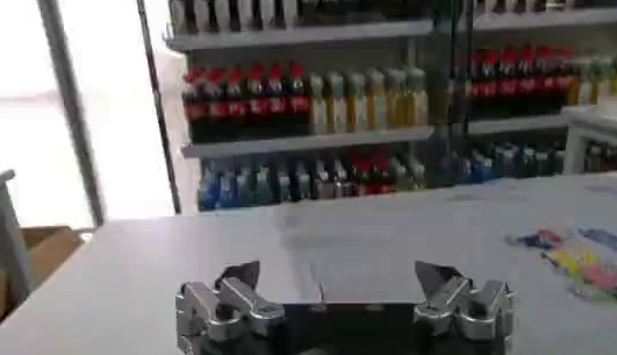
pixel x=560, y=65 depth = 1364 mm
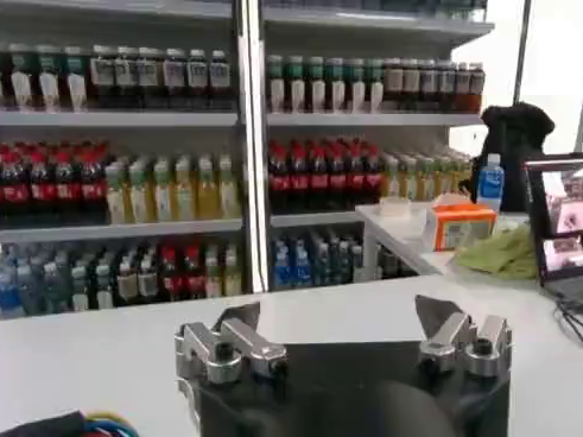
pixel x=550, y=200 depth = 702 mm
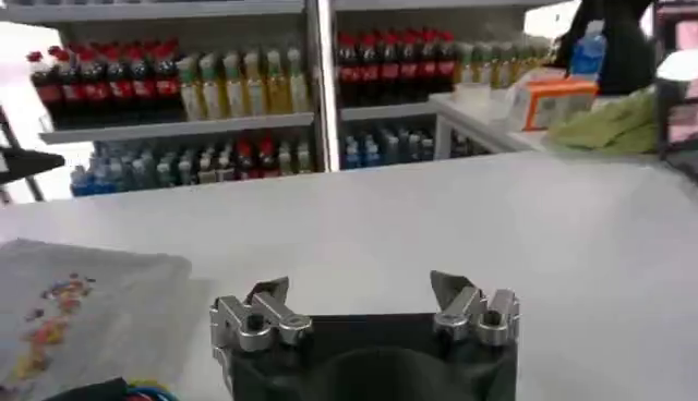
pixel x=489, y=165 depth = 599 mm
